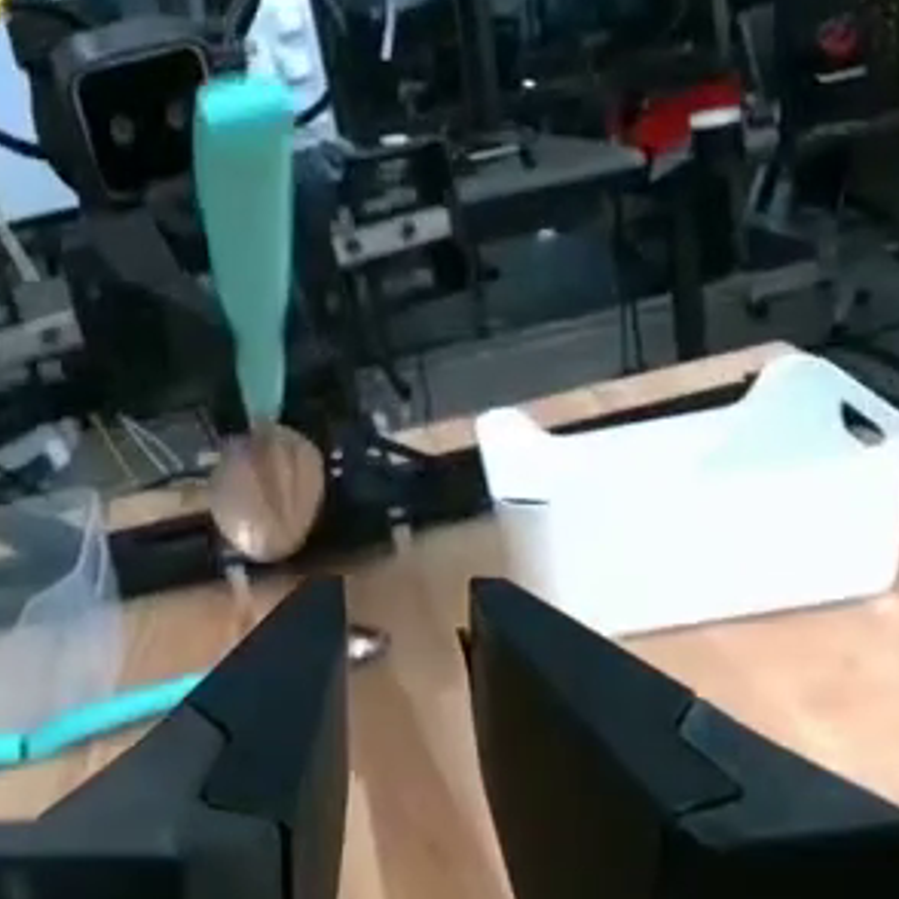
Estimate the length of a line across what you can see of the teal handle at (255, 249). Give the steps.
True size ≈ 1.8 cm
Endpoints: (209, 249), (288, 249)
Apparent size = 288 - 209 = 79 px
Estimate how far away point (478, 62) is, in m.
1.328
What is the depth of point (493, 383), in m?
3.287
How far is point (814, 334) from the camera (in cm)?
311.3
